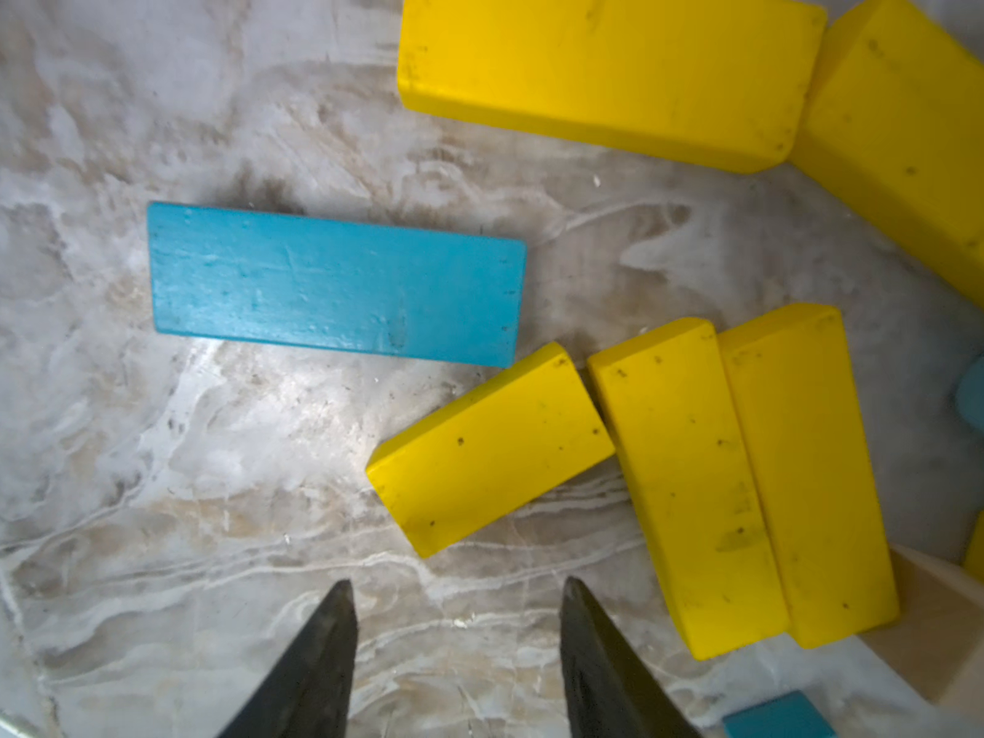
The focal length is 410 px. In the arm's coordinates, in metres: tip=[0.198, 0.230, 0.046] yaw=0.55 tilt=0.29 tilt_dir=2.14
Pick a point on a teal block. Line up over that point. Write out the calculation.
Teal block: at (289, 280)
Going straight down, the gripper lands at: (462, 552)
Offset right in the picture ≈ -0.041 m
Offset up in the picture ≈ 0.069 m
Picture right, in the arm's axes = (cos(yaw), sin(yaw)) = (cos(0.55), sin(0.55)) = (0.853, 0.523)
Picture up, in the arm's axes = (-sin(yaw), cos(yaw)) = (-0.523, 0.853)
Move = offset right × picture right + offset up × picture up = -0.041 × (0.853, 0.523) + 0.069 × (-0.523, 0.853) = (-0.071, 0.037) m
Goal = tip + move = (0.198, 0.230) + (-0.071, 0.037) = (0.127, 0.267) m
Length of the move = √((-0.071)² + 0.037²) = 0.080 m
Lined up before moving (within 0.02 m)? 0.080 ≥ 0.02, so no
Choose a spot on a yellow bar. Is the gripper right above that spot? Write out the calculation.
Yellow bar: at (658, 377)
Going straight down, the gripper lands at: (462, 552)
Offset right in the picture ≈ 0.049 m
Offset up in the picture ≈ 0.046 m
Picture right, in the arm's axes = (cos(yaw), sin(yaw)) = (cos(0.55), sin(0.55)) = (0.853, 0.523)
Picture up, in the arm's axes = (-sin(yaw), cos(yaw)) = (-0.523, 0.853)
Move = offset right × picture right + offset up × picture up = 0.049 × (0.853, 0.523) + 0.046 × (-0.523, 0.853) = (0.018, 0.065) m
Goal = tip + move = (0.198, 0.230) + (0.018, 0.065) = (0.216, 0.295) m
Length of the move = √(0.018² + 0.065²) = 0.067 m
Lined up (within 0.02 m)? 0.067 ≥ 0.02, so no
